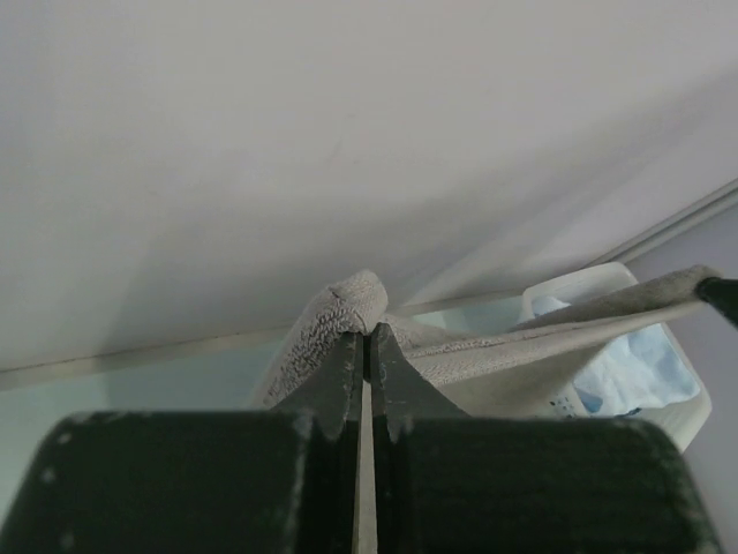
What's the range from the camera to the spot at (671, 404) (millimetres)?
683
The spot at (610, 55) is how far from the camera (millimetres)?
238
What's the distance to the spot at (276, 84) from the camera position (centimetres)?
17
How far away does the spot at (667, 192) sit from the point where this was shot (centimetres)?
56
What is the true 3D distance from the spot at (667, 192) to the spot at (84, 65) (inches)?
25
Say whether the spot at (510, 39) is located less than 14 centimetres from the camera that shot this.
nope
